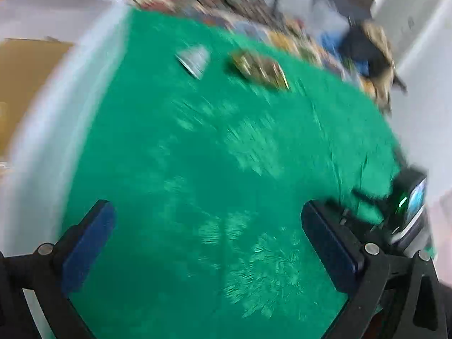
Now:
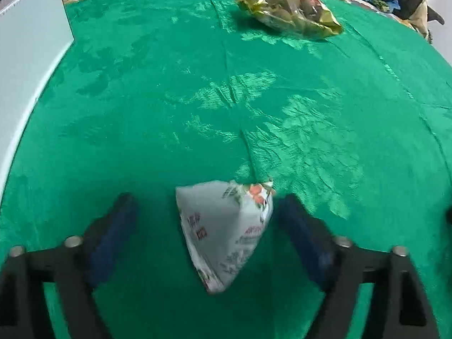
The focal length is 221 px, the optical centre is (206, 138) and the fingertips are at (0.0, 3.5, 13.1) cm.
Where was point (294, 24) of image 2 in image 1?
[260, 80]
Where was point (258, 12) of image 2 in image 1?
[240, 66]
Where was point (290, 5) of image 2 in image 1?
[260, 67]
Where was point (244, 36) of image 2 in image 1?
[228, 79]
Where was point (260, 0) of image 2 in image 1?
[242, 59]
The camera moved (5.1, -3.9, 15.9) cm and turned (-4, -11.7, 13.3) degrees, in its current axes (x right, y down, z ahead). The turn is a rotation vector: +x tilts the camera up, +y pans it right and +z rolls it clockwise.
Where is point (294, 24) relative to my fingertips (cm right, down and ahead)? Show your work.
In image 1: (260, 80)
Lens distortion: too large to triangulate
Depth ≈ 21.0 cm
Right of the camera ≈ 9.8 cm
Down from the camera ≈ -12.7 cm
Offset = (right, down, depth) - fingertips = (9.8, -12.7, 21.0) - (0.0, 3.5, 13.1) = (9.8, -16.2, 7.9) cm
If I closed now, would that point be between the fingertips? no
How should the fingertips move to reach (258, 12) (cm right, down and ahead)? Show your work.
In image 1: (240, 66)
Lens distortion: too large to triangulate
Depth ≈ 20.3 cm
Right of the camera ≈ 5.5 cm
Down from the camera ≈ -13.4 cm
Offset = (right, down, depth) - fingertips = (5.5, -13.4, 20.3) - (0.0, 3.5, 13.1) = (5.5, -16.9, 7.2) cm
If I closed now, would that point be between the fingertips? no
